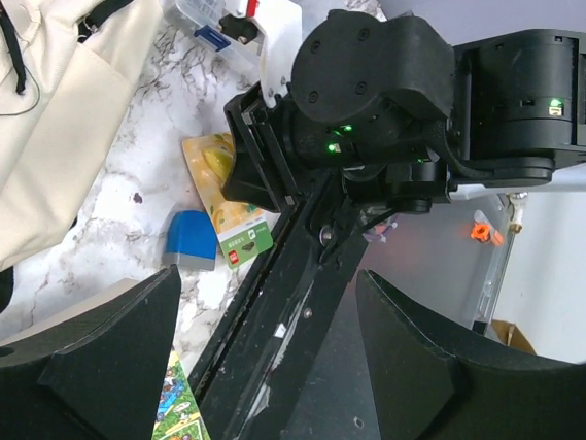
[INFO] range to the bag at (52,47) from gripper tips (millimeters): 245
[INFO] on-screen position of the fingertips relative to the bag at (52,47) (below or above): below
